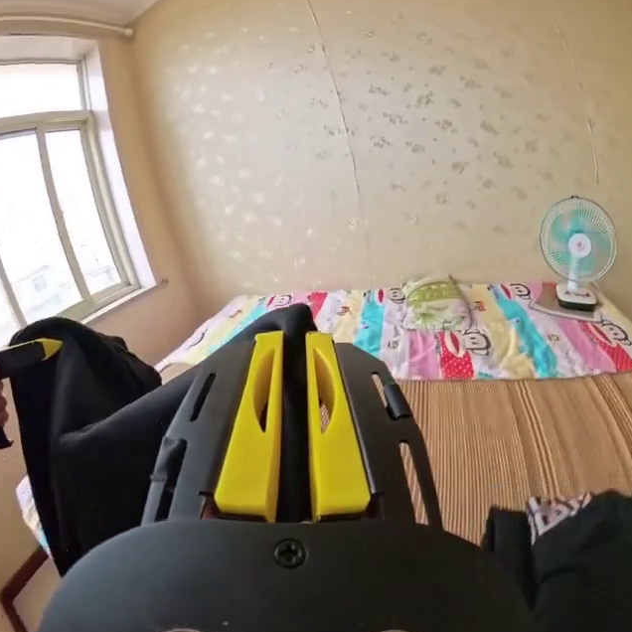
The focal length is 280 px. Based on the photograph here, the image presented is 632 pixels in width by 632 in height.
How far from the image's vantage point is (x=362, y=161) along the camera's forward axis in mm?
1283

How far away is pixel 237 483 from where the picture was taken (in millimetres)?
58

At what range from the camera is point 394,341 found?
1048mm

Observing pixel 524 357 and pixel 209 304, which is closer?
pixel 524 357

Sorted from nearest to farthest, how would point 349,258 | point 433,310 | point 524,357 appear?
point 524,357, point 433,310, point 349,258

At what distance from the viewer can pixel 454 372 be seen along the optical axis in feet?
2.657

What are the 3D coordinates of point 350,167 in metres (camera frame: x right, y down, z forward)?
(0.184, -0.752, 1.313)

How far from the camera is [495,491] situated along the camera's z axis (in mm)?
438

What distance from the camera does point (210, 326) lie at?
147.4 cm

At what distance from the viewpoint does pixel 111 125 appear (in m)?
1.266

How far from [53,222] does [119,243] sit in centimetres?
48.7

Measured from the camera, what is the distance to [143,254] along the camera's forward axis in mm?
1582

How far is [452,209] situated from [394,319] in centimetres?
64.3

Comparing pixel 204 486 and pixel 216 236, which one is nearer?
pixel 204 486

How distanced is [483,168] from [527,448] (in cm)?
122.8

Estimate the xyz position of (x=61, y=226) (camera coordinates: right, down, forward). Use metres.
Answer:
(-1.479, -0.573, 1.165)

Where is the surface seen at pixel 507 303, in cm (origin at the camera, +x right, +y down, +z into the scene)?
(86.6, -6.9, 110.6)

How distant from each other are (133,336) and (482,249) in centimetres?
200.4

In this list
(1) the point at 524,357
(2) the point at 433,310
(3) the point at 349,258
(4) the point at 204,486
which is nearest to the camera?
(4) the point at 204,486

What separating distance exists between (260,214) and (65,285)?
124.4 cm

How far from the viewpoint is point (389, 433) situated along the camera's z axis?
7.4 cm

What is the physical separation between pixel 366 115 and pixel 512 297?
1.106m
